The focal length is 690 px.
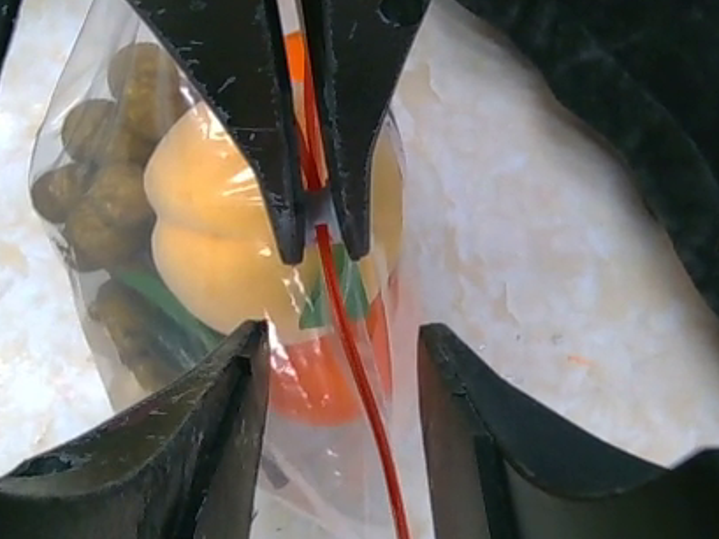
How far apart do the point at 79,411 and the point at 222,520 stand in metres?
0.285

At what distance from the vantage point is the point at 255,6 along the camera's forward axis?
0.089m

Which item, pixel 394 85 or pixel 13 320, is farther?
pixel 13 320

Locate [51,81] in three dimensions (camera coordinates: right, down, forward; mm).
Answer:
(-177, -109, 391)

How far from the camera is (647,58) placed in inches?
14.49

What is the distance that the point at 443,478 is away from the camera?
10.7cm

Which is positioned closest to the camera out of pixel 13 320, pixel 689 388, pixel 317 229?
pixel 317 229

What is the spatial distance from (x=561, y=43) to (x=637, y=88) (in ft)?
0.170

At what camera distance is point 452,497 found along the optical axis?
0.326 feet

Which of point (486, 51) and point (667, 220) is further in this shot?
point (486, 51)

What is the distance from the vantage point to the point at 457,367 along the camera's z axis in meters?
0.111

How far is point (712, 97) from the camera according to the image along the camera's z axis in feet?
1.157

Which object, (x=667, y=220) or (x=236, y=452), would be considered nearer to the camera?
(x=236, y=452)

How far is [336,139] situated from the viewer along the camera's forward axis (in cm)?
12.2

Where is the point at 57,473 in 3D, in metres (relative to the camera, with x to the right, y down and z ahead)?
(-0.030, 0.020, 0.070)

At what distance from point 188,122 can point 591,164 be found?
12.68 inches

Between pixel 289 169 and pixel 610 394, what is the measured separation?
0.337 meters

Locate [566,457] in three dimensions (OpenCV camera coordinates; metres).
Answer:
(0.023, 0.021, 0.076)

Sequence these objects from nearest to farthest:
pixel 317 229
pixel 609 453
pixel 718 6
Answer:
pixel 609 453
pixel 317 229
pixel 718 6

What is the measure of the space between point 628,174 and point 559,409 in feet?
0.537

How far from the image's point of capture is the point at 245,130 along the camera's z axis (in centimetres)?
11.5

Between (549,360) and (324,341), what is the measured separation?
0.813ft

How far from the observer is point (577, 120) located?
453 millimetres
